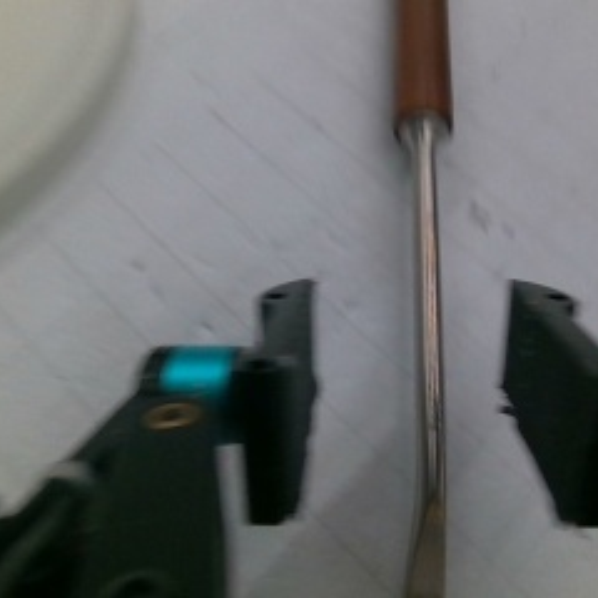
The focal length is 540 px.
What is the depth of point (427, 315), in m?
0.141
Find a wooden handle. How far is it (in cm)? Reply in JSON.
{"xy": [422, 43], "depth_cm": 16.0}
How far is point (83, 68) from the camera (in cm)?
15.2
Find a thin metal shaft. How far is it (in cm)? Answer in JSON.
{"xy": [419, 130], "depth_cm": 15.3}
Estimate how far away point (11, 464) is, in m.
0.120
